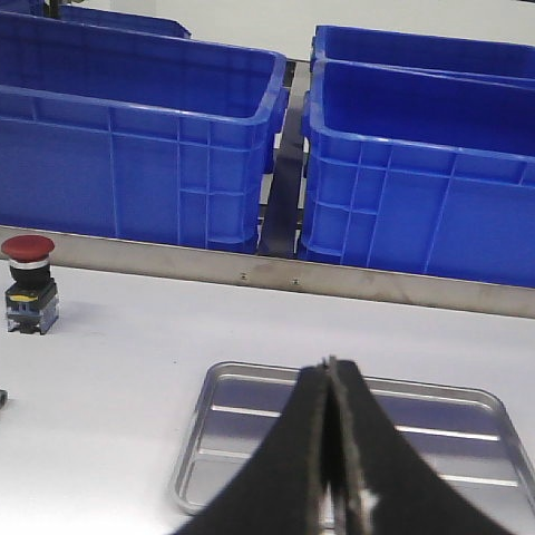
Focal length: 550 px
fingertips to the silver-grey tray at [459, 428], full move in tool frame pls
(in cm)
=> right: 10.3, down: 20.2, forward: 25.2
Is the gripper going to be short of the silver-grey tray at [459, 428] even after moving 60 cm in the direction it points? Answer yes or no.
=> No.
